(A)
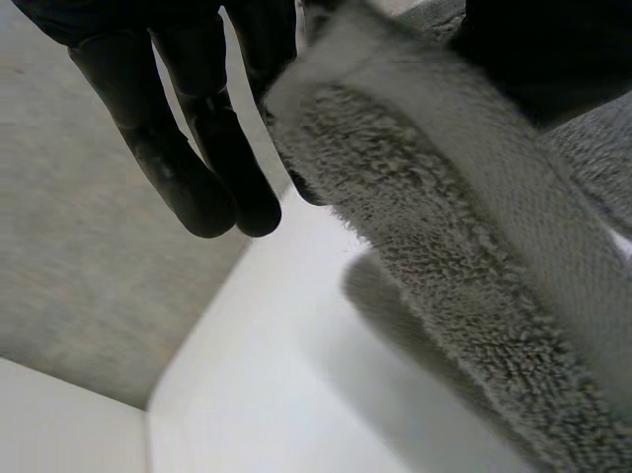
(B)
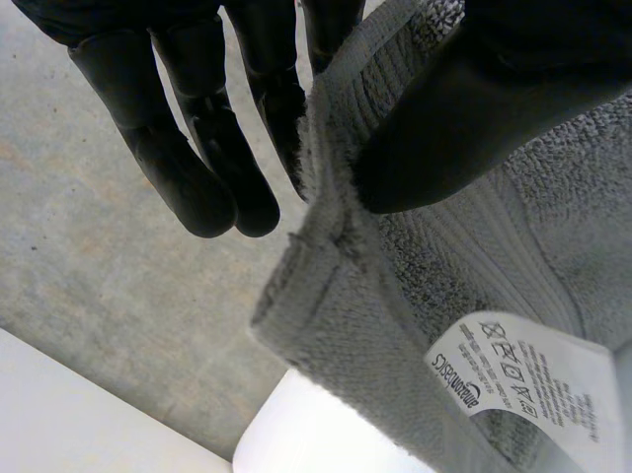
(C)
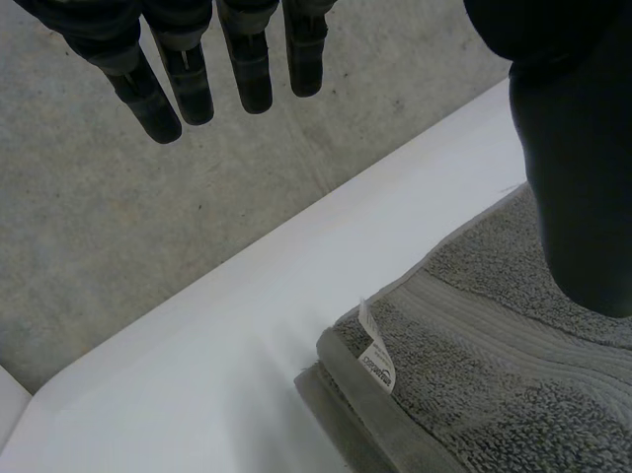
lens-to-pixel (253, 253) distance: 24 inches
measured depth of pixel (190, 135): 24 inches
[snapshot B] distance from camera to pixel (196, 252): 27 inches
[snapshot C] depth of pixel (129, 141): 23 inches
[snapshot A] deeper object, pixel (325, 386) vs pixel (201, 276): Pixel (201, 276)
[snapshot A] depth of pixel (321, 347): 14 inches
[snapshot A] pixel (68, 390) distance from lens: 20 inches
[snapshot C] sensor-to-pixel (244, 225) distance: 26 inches
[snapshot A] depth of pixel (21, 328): 20 inches
